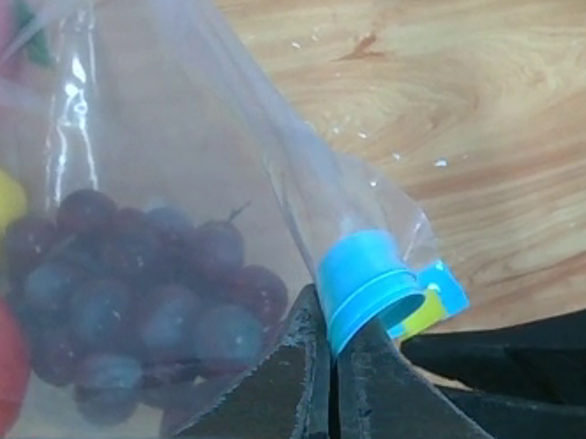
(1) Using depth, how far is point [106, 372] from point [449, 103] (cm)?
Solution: 23.5 centimeters
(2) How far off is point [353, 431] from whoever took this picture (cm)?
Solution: 8.4 centimeters
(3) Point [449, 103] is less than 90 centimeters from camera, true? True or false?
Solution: True
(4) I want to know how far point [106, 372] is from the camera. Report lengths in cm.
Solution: 24.2 centimeters
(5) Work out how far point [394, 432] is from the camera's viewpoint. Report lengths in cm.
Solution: 8.2 centimeters
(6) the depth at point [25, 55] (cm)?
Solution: 27.6 centimeters
